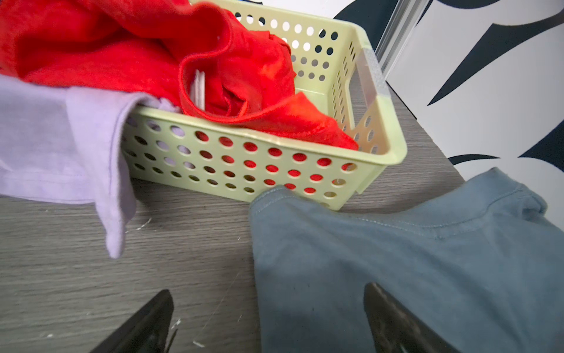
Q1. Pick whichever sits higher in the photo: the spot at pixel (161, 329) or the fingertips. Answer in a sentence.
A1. In the photo, the fingertips appear higher than the spot at pixel (161, 329).

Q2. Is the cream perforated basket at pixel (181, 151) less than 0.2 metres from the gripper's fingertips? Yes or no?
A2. yes

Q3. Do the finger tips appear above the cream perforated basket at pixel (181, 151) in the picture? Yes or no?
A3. No.

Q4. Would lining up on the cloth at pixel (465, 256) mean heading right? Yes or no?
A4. yes

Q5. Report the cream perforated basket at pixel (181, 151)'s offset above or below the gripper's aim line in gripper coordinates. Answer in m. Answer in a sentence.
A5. Go 0.044 metres up.

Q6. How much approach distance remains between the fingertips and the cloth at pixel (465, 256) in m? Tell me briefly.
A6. 0.044 metres from the fingertips.

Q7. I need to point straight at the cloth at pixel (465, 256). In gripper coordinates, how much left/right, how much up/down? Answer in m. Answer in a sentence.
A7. Move the gripper 0.147 metres right and 0.028 metres down.

